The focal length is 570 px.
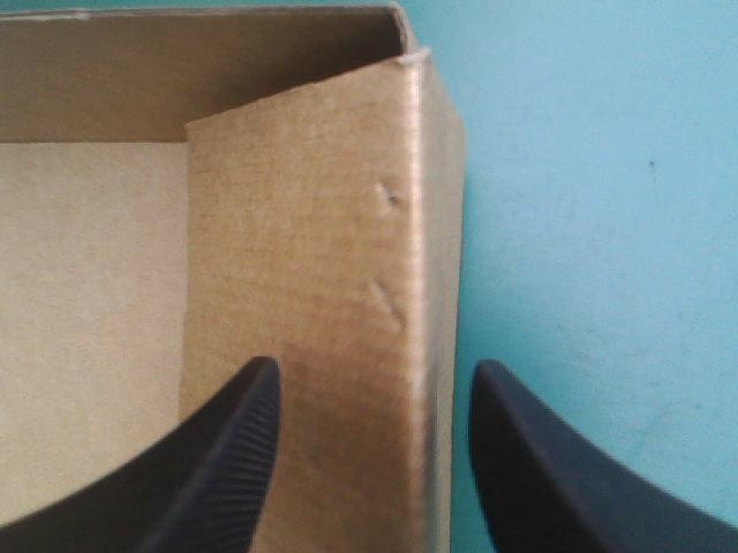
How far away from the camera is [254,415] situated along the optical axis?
0.329 feet

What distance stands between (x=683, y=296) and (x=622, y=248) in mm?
27

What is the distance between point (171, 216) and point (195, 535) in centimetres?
19.5

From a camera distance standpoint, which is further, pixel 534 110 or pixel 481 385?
pixel 534 110

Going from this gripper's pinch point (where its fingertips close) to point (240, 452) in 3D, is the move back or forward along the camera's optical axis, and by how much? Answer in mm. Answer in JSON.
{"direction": "back", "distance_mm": 29}

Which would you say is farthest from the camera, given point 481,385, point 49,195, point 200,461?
point 49,195

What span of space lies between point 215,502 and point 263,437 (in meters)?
0.03

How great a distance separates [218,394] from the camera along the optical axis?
100 millimetres

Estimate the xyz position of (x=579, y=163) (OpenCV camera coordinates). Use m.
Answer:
(0.083, -0.034, 0.223)

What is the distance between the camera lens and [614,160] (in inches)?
8.70

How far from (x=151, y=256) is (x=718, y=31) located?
0.802 feet

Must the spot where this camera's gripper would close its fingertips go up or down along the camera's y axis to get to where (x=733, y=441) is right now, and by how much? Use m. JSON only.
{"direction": "down", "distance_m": 0.036}

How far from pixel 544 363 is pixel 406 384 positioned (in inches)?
4.80

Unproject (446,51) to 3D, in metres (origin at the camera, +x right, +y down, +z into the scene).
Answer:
(0.033, -0.083, 0.239)

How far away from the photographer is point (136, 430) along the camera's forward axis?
242 mm

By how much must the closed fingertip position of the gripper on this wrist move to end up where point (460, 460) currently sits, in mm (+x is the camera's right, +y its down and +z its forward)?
(34, 49, 98)

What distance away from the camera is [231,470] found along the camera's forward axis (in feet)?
0.29

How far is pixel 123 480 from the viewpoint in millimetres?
74

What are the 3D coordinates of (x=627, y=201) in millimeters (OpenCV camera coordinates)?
(99, -19, 218)

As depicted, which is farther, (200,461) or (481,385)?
(481,385)

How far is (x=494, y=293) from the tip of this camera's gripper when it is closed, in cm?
11.4

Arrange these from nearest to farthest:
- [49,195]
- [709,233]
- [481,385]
[481,385] → [709,233] → [49,195]

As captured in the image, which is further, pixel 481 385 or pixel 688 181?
pixel 688 181

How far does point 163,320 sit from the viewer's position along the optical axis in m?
0.24

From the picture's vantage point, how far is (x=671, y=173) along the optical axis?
0.22 meters

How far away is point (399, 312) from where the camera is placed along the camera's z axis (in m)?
0.12

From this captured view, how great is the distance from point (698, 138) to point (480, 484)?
17.0cm
